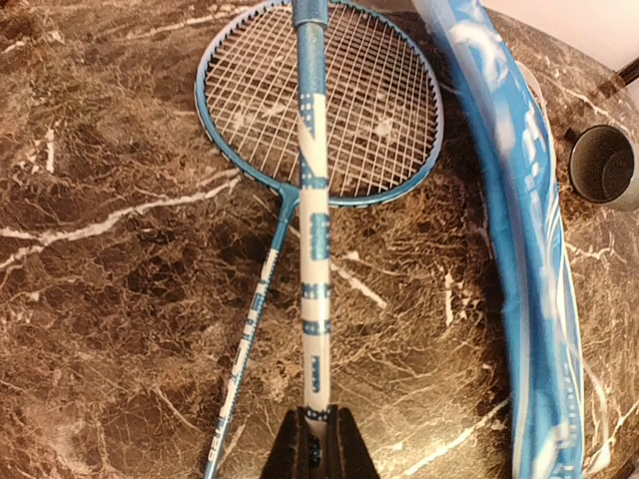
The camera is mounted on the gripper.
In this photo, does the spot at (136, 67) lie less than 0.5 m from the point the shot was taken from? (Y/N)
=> Y.
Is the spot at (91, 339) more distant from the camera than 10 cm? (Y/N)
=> Y.
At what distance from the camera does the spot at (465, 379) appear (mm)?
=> ~227 mm.
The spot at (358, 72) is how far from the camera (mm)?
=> ~274 mm.
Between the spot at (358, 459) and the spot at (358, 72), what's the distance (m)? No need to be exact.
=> ~0.29 m.
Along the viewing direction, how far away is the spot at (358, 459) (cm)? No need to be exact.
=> ~7 cm.
